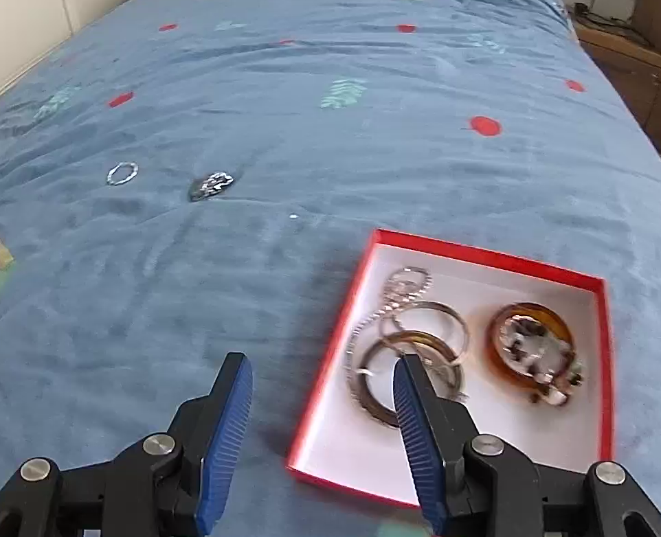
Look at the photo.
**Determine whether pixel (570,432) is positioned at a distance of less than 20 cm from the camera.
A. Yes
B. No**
B.

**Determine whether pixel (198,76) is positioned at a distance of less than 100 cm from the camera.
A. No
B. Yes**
B.

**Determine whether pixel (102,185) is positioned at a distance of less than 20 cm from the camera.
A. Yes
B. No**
B.

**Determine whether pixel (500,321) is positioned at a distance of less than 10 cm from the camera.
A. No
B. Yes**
A.

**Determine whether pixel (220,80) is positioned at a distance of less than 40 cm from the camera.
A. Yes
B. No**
B.

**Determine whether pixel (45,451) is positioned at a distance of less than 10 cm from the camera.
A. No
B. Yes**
A.

